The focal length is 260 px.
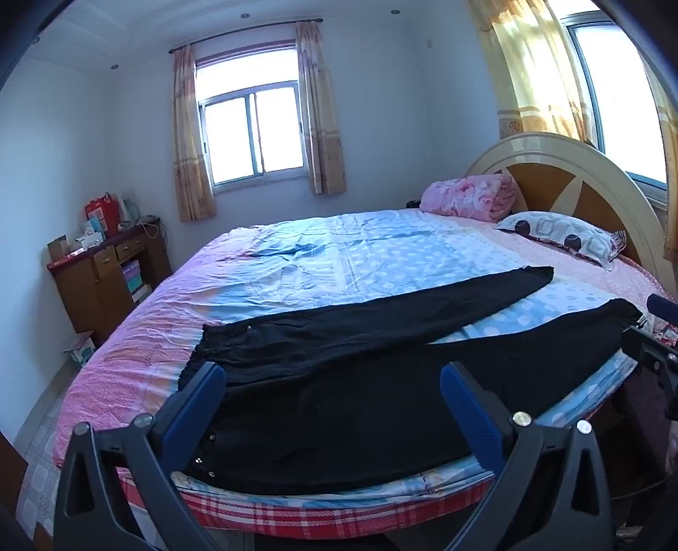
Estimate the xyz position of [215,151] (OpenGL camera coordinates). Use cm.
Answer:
(-117.1, 140.1, -215.4)

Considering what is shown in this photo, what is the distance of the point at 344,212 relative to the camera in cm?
238.1

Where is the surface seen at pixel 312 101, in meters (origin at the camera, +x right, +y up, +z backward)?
(-0.183, 1.736, -1.927)

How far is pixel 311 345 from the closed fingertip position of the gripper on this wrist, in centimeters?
32.3

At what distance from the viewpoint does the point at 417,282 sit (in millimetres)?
627

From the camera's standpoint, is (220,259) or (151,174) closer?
(220,259)

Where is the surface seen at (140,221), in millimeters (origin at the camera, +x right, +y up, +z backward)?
(-1821, 659, -1911)

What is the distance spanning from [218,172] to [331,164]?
1142 mm

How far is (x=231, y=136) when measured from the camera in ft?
7.003

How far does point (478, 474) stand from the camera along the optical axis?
20.3cm

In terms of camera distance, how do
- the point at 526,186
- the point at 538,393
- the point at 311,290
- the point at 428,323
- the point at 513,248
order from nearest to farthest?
the point at 538,393 → the point at 428,323 → the point at 311,290 → the point at 513,248 → the point at 526,186

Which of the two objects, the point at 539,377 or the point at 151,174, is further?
the point at 151,174

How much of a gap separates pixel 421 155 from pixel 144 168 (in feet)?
9.631

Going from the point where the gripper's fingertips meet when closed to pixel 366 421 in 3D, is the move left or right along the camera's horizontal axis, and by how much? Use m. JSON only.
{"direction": "right", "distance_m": 0.044}

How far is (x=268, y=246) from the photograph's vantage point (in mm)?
1053

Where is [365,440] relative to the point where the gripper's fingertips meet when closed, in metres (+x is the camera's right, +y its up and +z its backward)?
(0.040, -0.146, -0.144)

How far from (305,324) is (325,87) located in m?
2.407

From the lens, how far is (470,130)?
1.701 meters

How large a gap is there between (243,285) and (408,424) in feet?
1.877

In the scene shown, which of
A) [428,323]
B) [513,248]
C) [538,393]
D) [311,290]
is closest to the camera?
[538,393]

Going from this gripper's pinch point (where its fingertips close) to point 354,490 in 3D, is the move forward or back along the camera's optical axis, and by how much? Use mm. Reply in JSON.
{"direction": "forward", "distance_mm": 92}

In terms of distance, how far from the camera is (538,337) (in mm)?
357

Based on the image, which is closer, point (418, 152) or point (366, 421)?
point (366, 421)

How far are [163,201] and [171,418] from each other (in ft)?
9.573

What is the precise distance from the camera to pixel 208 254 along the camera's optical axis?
1089 mm

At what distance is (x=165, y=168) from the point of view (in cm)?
209.5

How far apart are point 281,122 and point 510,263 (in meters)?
2.371
